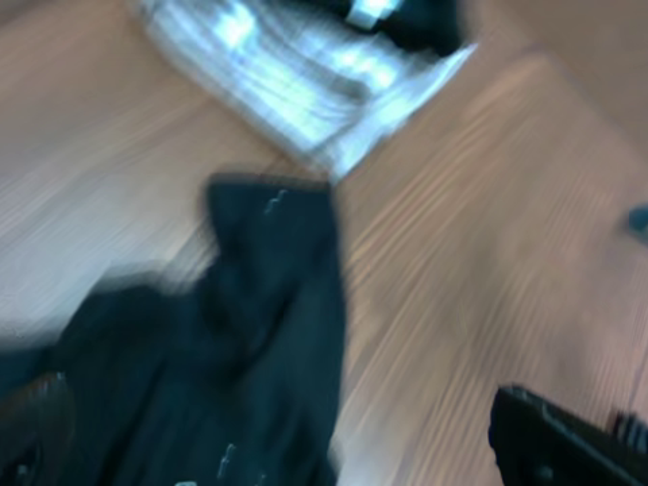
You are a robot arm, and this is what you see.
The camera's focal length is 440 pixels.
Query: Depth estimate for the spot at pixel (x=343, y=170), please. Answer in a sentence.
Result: The distance from the camera to the spot at pixel (x=343, y=170) is 464 millimetres.
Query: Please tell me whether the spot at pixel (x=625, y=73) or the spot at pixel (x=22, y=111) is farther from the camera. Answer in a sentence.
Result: Of the spot at pixel (x=625, y=73) and the spot at pixel (x=22, y=111), the camera is farther from the spot at pixel (x=625, y=73).
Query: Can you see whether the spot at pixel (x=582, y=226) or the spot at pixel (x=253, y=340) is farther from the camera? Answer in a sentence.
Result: Of the pair the spot at pixel (x=582, y=226) and the spot at pixel (x=253, y=340), the one farther out is the spot at pixel (x=582, y=226).
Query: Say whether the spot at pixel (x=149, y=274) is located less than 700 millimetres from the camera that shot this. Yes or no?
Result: Yes
